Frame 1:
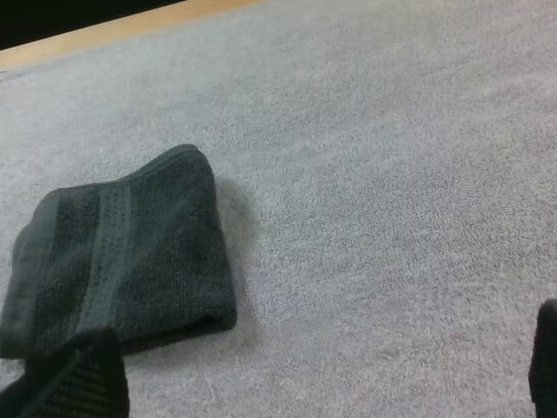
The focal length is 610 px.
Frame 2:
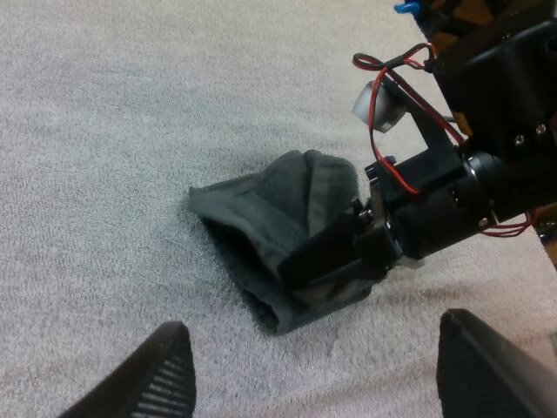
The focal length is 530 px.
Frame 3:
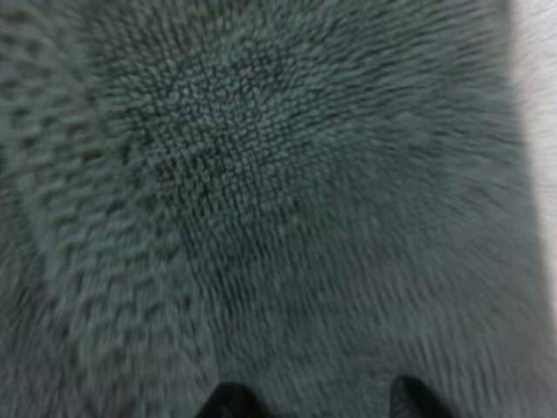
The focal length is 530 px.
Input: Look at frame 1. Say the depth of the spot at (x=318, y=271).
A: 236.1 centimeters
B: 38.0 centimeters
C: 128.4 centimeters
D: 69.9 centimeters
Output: B
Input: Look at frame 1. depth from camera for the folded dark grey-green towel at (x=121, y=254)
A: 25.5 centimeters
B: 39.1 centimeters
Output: B
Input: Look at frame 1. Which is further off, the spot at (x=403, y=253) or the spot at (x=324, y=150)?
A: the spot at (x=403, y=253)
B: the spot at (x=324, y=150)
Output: B
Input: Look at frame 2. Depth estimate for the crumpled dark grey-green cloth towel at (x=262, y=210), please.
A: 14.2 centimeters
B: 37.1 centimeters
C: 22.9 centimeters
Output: B
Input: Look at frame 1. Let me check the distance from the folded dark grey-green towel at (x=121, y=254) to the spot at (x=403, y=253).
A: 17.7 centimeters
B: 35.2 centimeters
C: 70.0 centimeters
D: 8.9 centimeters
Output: A
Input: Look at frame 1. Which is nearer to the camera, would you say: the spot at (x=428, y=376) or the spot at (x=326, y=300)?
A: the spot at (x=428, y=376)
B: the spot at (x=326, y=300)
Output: A
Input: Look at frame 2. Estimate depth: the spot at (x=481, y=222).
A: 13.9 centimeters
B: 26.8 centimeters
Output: B
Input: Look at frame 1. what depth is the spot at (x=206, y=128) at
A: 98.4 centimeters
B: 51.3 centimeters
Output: B
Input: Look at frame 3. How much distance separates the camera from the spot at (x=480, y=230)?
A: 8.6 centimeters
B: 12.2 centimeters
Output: B
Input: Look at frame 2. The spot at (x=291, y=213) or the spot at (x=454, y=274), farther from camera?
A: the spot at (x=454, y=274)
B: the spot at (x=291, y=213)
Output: A
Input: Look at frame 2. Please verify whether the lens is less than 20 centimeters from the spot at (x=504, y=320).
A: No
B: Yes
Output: A
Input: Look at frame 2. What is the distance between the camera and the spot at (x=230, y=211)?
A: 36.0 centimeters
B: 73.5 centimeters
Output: A
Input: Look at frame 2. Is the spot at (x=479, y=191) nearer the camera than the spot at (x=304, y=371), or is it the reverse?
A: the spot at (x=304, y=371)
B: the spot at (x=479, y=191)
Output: B
